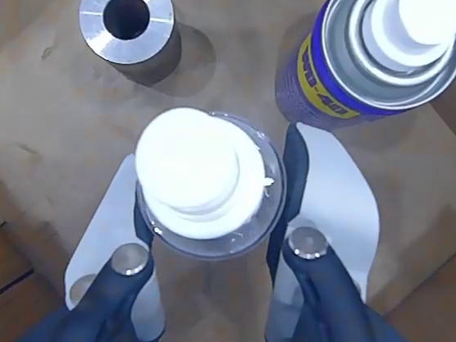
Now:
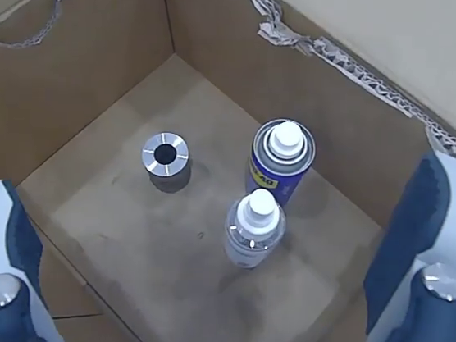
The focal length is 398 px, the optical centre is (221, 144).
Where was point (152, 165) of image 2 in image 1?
[99, 39]
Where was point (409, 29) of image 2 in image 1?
out of view
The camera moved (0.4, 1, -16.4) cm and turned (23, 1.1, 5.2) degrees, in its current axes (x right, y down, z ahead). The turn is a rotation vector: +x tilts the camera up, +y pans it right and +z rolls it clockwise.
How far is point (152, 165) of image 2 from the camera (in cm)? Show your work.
In image 1: (99, 39)
Lens distortion: small
Corrected for the turn = (99, 39) rotated by (-23, -1.1, -5.2) degrees = (91, 213)
Parallax in x = 91 - 152 = -61 px
Pixels from centre = 91 - 221 = -130 px
Depth = (focal length × move right - pixels from centre × move ahead) / parallax = (398 × 0.4 - (-130) × (-16.4)) / (-61) = (159.2 - 2132) / (-61) = -1972.8 / (-61) = 32.3 cm
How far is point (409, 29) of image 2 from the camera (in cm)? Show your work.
In image 1: out of view, so can't triangulate
Estimated depth ≈ 23.0 cm
